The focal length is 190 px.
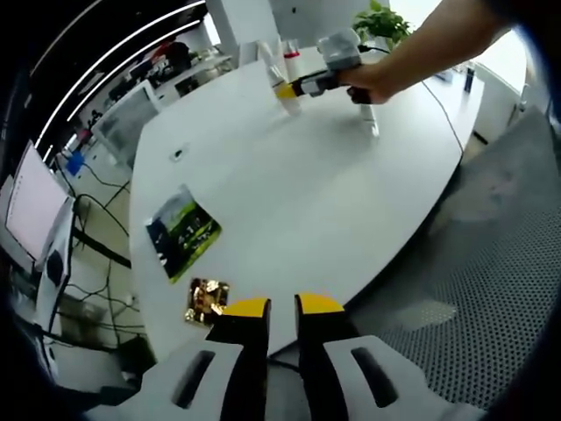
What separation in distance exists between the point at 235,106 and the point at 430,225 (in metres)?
0.55

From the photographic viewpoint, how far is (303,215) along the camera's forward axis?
235mm

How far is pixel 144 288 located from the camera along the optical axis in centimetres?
22.3

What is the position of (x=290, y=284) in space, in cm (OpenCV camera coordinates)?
(0.7, 8.1, 19.3)

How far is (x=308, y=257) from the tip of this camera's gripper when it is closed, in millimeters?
87

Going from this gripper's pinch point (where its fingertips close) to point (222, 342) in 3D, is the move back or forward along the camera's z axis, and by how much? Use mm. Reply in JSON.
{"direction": "back", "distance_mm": 63}

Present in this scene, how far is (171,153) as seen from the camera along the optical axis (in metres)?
0.42

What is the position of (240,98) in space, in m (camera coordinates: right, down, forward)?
(-0.139, -0.358, 0.509)

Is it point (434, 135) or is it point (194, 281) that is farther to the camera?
point (434, 135)

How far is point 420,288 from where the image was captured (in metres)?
0.16

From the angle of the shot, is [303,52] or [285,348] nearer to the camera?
[285,348]

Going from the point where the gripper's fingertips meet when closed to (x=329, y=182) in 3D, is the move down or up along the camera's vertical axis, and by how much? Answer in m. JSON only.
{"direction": "up", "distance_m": 0.089}

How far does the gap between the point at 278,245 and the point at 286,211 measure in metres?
0.05

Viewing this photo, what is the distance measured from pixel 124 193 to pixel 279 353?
2798mm

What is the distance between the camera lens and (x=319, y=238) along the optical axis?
0.705ft

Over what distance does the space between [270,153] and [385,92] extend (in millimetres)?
226

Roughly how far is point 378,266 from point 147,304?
0.33m

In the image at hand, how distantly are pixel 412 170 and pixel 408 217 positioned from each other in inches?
3.46

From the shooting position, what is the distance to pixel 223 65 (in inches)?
116.46

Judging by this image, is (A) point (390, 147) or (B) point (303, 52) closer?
(A) point (390, 147)

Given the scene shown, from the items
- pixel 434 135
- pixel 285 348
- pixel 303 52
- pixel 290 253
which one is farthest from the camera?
pixel 303 52

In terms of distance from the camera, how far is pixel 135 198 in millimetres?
359

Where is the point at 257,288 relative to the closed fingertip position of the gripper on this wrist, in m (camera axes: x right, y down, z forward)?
(-0.028, 0.038, 0.074)

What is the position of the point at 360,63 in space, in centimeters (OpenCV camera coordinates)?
(12.8, -24.4, 21.8)

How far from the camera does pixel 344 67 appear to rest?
228mm

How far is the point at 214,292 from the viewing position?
8.00 inches

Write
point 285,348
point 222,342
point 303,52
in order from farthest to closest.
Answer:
point 303,52 → point 285,348 → point 222,342
